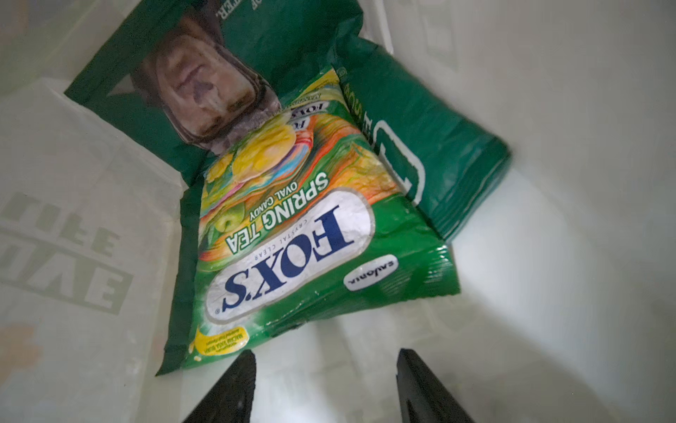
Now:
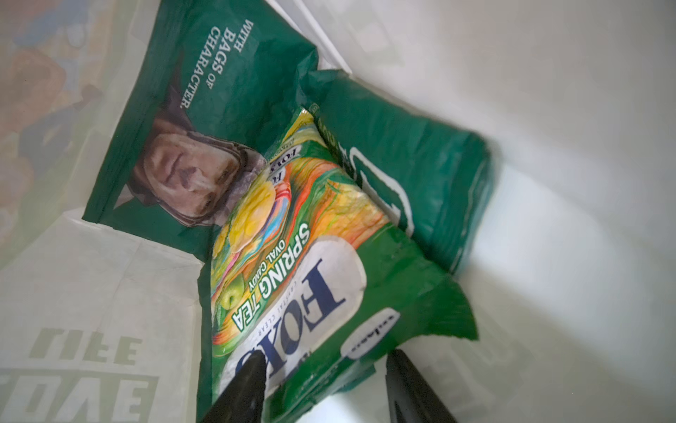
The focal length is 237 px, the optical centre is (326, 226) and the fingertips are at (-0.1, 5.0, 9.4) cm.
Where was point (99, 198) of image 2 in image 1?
[92, 78]
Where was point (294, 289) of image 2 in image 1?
[303, 226]
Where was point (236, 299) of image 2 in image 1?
[234, 225]
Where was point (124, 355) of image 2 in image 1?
[101, 244]
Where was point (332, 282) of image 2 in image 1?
[345, 226]
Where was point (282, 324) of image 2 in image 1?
[284, 253]
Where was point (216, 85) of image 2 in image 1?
[261, 8]
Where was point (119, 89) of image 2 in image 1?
out of view
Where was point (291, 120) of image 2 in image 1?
[317, 74]
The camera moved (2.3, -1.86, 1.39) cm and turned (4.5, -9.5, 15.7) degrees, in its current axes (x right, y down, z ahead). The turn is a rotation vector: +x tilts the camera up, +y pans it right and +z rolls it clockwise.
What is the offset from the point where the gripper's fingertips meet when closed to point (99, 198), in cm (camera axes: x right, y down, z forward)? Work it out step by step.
Match in image 1: (92, 78)
Lens distortion: small
Corrected for the turn = (92, 78) rotated by (-4.5, 9.5, -15.7) degrees = (142, 172)
Parallax in x = 142 - 99 = 43 px
Pixels from centre = 142 - 326 = -184 px
Depth = (focal length * move right - pixels from centre * move ahead) / parallax = (237 * 2.3 - (-184) * 1.39) / 43 = (545.1 - (-255.76)) / 43 = 800.86 / 43 = 18.6 cm
Right of the camera = (x - centre x) * depth / focal length = (99 - 326) * 18.6 / 237 = -17.8 cm
Down from the camera = (y - centre y) * depth / focal length = (198 - 226) * 18.6 / 237 = -2.2 cm
Offset = (right, down, depth) - fingertips = (-17.8, -2.2, 18.6) - (-0.1, 5.0, 9.4) = (-17.7, -7.2, 9.2) cm
Between the fingers? no
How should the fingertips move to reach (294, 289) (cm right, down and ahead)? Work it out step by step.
Match in image 1: (303, 226)
Lens distortion: small
Corrected for the turn = (303, 226) rotated by (-4.5, 9.5, -15.7) degrees = (345, 245)
Parallax in x = 345 - 294 = 51 px
Pixels from centre = 345 - 326 = 19 px
Depth = (focal length * move right - pixels from centre * move ahead) / parallax = (237 * 2.3 - 19 * 1.39) / 51 = (545.1 - 26.41) / 51 = 518.69 / 51 = 10.2 cm
Right of the camera: about -1.4 cm
Down from the camera: about 2.5 cm
Offset = (right, down, depth) - fingertips = (-1.4, 2.5, 10.2) - (-0.1, 5.0, 9.4) = (-1.3, -2.5, 0.8) cm
Between the fingers? no
